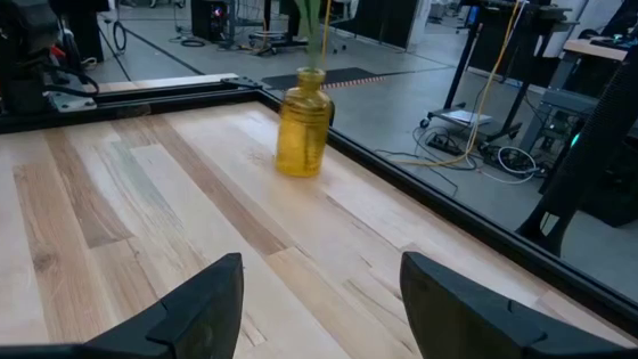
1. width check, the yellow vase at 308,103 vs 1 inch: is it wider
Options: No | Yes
Yes
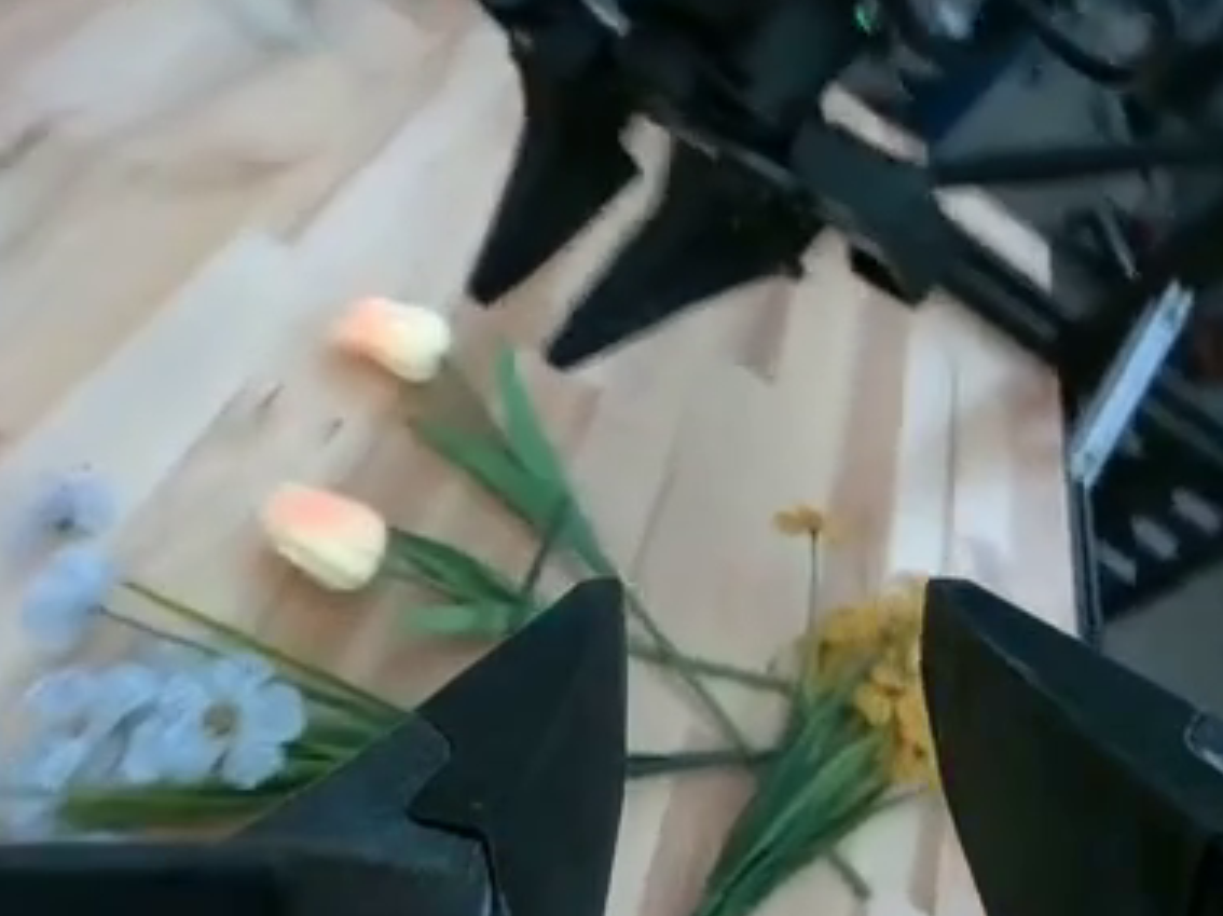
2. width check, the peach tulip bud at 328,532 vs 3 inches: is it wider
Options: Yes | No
No
